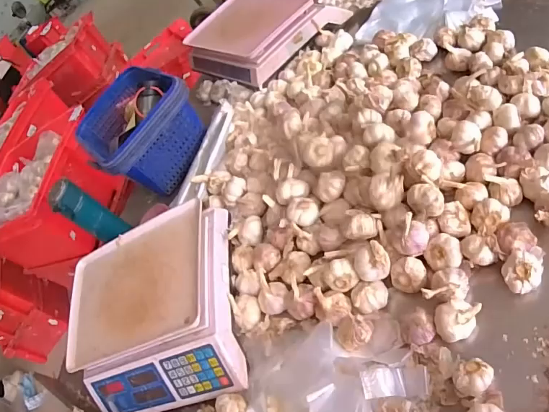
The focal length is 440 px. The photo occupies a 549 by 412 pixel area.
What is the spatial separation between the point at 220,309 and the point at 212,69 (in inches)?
26.45

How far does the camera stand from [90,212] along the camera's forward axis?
2.832 feet

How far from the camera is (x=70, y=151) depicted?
1320 millimetres

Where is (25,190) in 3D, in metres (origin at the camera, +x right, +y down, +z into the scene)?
(-0.867, -0.096, 1.345)

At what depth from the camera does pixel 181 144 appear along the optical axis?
94.2 cm

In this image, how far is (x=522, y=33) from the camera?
0.754 m

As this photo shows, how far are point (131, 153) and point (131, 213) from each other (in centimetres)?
26.4

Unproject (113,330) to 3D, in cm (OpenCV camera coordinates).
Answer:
(-28.4, 19.2, 69.9)

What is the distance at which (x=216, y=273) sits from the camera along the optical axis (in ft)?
2.263

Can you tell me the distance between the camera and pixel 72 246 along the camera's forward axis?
137.2 cm

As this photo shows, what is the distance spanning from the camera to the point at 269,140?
2.792ft

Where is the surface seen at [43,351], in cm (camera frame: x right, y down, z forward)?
(-140.6, 72.8, 223.7)

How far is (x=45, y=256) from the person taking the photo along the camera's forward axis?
144.9 cm

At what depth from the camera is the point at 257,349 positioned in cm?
66.6
